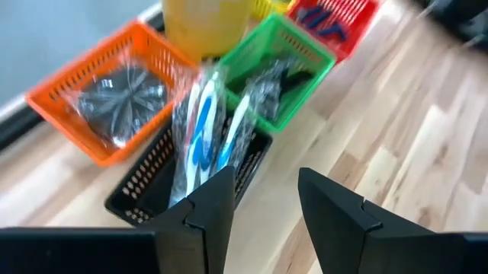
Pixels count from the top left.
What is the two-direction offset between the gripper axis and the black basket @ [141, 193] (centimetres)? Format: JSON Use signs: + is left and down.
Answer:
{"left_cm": 13.0, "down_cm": 9.9}
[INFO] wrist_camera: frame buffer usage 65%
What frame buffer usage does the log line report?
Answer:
The log line reports a frame buffer usage of 65%.
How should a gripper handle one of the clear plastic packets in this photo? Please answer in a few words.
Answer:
Grasp it gently, without tearing the plastic.
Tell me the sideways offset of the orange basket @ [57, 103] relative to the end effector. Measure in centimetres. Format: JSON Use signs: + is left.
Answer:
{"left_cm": 21.6}
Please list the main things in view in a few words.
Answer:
Coloured baskets, plastic packets, a yellow container, black gripper fingers, wooden surface
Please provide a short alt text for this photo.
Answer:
Gripper above colourful baskets on a wooden surface
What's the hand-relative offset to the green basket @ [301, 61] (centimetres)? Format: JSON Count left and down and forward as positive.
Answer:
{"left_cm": -7.3, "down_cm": -3.9, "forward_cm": 29.4}
